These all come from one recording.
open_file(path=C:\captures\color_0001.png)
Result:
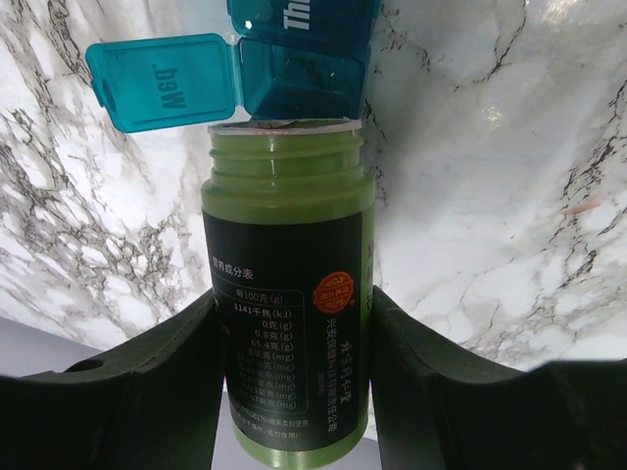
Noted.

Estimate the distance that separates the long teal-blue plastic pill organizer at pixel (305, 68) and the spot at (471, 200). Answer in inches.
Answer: 3.6in
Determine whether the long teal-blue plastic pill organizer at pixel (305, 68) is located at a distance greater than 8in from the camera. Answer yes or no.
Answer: No
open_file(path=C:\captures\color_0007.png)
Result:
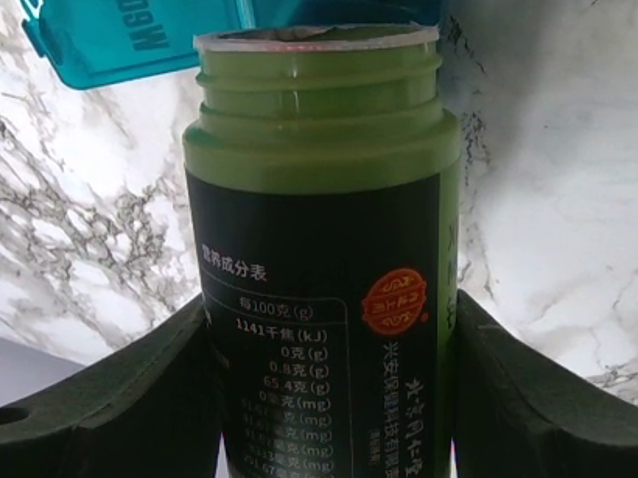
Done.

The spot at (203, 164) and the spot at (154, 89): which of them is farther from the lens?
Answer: The spot at (154, 89)
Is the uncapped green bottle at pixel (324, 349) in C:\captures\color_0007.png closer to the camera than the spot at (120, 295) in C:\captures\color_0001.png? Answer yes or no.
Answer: Yes
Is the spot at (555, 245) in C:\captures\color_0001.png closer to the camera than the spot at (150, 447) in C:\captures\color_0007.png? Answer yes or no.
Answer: No
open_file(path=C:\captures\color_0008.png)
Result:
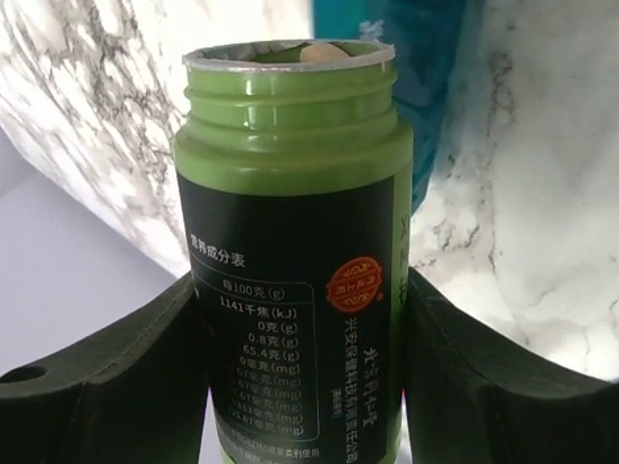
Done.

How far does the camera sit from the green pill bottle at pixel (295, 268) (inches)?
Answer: 3.8in
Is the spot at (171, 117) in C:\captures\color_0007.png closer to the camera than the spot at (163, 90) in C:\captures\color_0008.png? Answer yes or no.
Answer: Yes
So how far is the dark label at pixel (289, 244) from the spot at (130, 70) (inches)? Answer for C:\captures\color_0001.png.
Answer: 2.7in
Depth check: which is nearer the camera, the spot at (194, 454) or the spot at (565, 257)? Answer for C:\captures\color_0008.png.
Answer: The spot at (194, 454)
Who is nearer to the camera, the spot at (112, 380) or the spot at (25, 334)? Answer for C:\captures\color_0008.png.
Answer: The spot at (112, 380)
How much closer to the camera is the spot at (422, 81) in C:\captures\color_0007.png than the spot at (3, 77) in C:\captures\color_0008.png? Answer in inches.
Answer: 14.8in
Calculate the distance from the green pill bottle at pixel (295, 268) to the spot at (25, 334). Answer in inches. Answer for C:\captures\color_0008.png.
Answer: 24.2in
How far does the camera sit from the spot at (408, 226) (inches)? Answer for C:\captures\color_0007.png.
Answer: 3.8in
